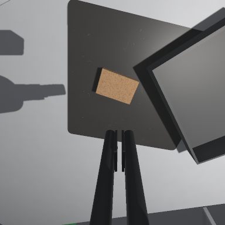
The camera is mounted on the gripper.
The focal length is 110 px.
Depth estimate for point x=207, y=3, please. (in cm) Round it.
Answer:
About 22cm from the camera.
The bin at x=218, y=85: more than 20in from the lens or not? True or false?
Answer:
False.
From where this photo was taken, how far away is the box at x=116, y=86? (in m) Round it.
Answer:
Approximately 0.28m.
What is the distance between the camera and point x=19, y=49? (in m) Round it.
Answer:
Roughly 0.28m.
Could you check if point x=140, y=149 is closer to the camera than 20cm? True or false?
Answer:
False.
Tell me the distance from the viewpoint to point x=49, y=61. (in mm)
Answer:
Roughly 284mm.
